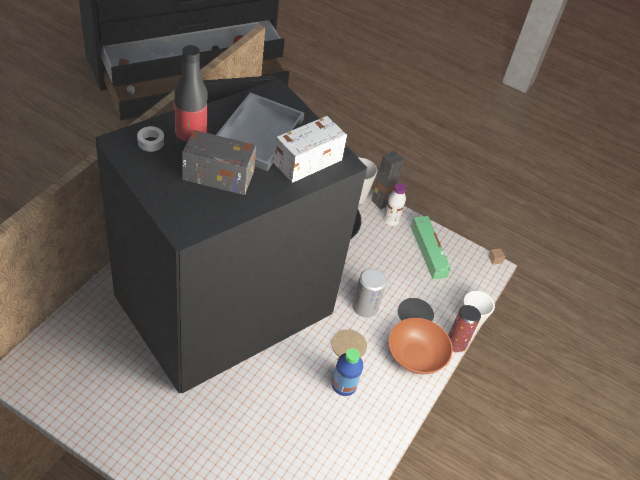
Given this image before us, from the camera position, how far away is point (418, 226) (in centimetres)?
214.9

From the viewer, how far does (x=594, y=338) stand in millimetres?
2852

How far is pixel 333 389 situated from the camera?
1.839 meters

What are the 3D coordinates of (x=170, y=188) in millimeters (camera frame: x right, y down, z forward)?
(-281, -97, 1498)

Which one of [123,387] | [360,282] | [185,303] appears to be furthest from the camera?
[360,282]

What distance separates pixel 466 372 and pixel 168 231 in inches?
60.93

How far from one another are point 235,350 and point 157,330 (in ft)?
0.606

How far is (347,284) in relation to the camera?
2043 millimetres

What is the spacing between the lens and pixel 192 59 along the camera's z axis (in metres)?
1.399

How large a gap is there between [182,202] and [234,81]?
0.372 m

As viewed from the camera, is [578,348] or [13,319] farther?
[578,348]

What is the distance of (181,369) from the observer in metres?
1.706

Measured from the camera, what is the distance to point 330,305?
1936 mm

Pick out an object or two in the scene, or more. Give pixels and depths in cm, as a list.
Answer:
- coaster (415, 309): 201.3 cm
- bowl (420, 346): 194.3 cm

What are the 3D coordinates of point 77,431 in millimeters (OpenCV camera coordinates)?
(-516, 407, 1698)

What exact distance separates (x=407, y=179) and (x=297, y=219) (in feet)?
5.746

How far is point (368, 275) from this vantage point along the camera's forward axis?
1.914 metres

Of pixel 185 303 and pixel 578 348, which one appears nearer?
pixel 185 303
